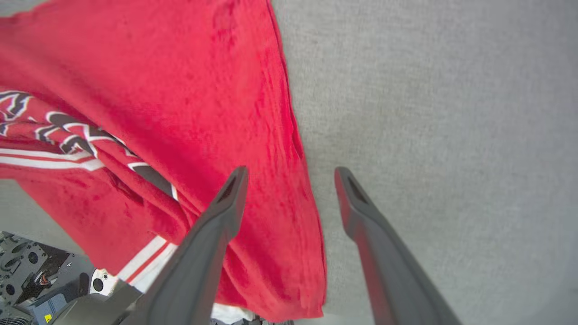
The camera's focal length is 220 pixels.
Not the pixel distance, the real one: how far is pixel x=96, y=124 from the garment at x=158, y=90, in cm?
5.0cm
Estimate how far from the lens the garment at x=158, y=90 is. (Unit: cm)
17.1cm
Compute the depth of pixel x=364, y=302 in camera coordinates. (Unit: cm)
18.3cm
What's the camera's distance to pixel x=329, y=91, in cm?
17.3cm
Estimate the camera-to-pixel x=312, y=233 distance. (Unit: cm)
18.0cm
